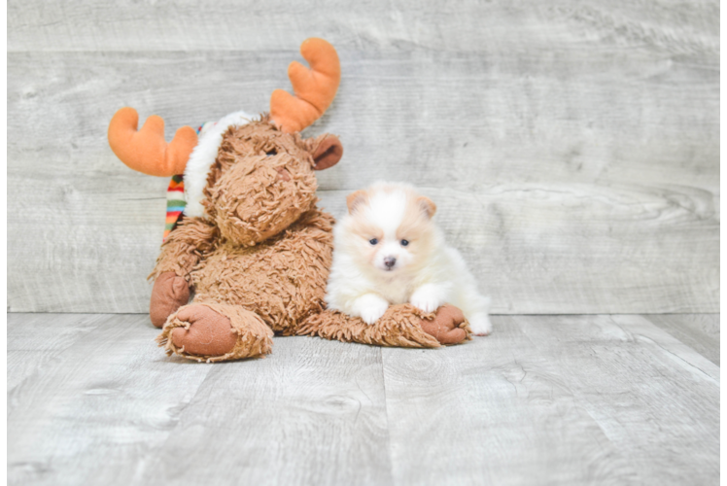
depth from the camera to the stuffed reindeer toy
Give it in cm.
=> Depth: 99.2 cm.
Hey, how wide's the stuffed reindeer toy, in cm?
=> 26.8 cm or so.
